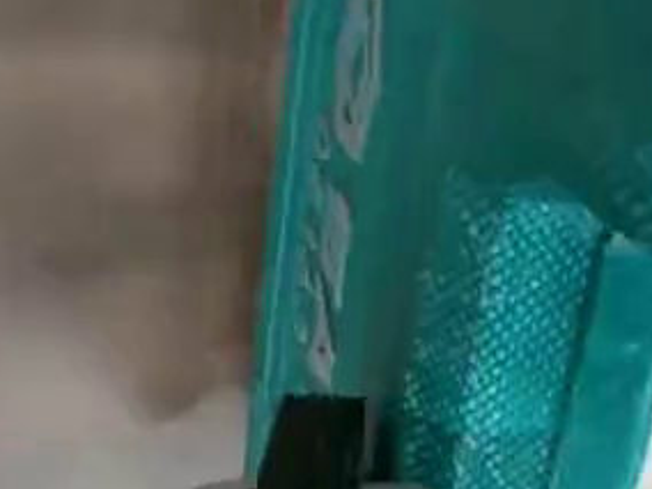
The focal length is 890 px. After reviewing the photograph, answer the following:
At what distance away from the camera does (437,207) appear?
5.22 inches

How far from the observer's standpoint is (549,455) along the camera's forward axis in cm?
12.3

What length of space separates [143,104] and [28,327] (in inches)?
3.38

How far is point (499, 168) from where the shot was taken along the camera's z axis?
0.402 ft

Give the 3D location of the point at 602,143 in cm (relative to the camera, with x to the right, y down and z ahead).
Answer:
(3.3, -1.2, 10.4)

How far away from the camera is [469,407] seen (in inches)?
4.66

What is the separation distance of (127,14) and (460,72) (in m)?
0.187

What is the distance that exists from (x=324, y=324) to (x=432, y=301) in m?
0.060

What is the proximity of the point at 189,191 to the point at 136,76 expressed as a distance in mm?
50

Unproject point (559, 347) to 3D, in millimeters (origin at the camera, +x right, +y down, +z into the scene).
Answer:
(32, 14, 121)

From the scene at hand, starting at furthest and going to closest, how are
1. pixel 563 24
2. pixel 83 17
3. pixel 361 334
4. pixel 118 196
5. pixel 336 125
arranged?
pixel 118 196
pixel 83 17
pixel 336 125
pixel 361 334
pixel 563 24

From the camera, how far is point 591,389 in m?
0.124

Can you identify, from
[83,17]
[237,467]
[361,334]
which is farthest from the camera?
[237,467]

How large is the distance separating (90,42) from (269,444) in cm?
19.1

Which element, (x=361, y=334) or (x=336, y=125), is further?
(x=336, y=125)

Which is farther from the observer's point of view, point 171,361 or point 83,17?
point 171,361

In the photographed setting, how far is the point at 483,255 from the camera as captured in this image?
120mm

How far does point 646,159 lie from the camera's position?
0.326 feet

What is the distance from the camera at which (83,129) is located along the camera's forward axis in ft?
0.980

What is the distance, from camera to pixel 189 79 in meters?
0.316

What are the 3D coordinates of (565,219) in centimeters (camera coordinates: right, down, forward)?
(3.4, -0.4, 12.4)

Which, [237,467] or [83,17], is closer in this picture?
[83,17]
